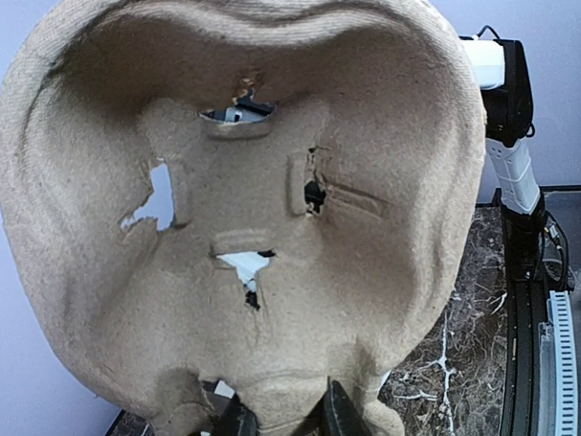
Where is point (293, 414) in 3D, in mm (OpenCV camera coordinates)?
(1, 52, 76)

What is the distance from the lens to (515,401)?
0.363 m

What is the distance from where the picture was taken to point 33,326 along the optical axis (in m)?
0.461

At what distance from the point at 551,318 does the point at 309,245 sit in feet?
1.912

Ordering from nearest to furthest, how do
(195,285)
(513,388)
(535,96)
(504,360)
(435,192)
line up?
(435,192) → (195,285) → (513,388) → (504,360) → (535,96)

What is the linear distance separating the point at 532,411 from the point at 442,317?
24.3 centimetres

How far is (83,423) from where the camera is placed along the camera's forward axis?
51.2 cm

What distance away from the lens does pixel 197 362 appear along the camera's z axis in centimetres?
7.7

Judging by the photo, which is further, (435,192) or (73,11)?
(435,192)

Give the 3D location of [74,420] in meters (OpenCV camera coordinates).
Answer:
(-0.454, 0.426, 0.494)

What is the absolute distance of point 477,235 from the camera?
2.158 ft

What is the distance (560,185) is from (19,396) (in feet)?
4.382

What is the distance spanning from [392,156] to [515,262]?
646mm

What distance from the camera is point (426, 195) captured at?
7.1 centimetres

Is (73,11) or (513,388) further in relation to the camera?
(513,388)

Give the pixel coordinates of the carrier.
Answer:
(242, 211)

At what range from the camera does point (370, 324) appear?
86 millimetres

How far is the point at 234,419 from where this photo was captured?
6.8cm
